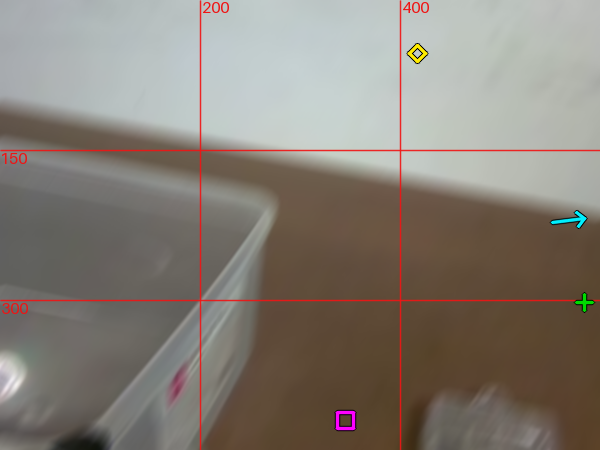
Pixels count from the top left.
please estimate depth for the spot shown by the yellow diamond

56.6 cm

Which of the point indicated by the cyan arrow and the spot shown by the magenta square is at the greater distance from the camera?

the point indicated by the cyan arrow

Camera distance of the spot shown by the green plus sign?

43.7 cm

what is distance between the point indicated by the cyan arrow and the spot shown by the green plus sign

16.1 cm

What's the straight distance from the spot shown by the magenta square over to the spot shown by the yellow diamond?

36.8 cm

